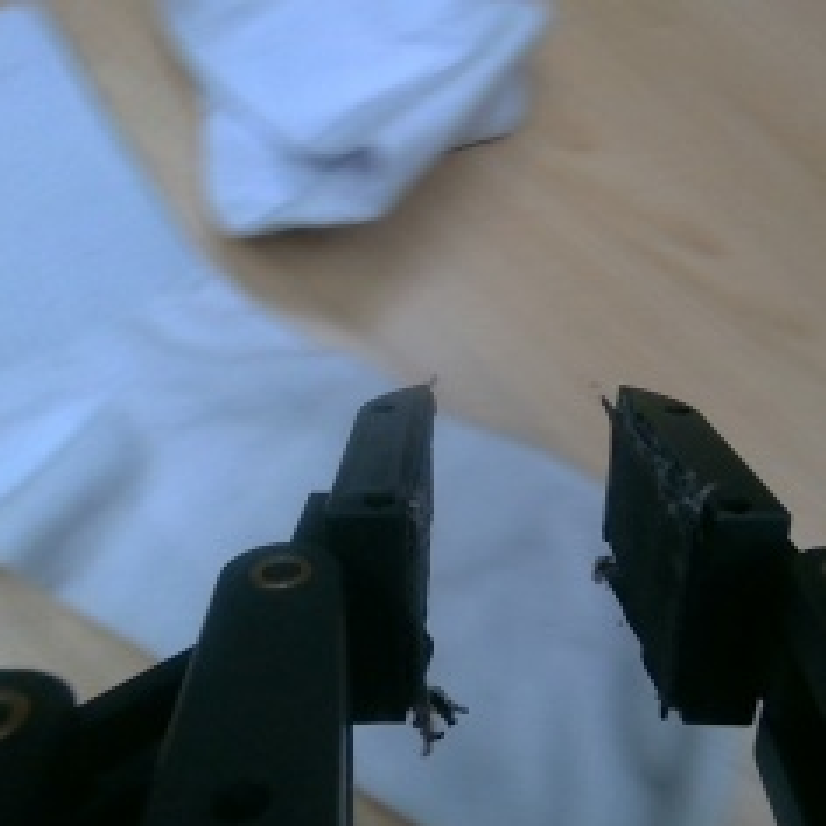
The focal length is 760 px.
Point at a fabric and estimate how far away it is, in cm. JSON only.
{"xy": [351, 85], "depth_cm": 22.0}
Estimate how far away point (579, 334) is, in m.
0.208
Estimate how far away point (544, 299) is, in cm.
21.0
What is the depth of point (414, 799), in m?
0.161
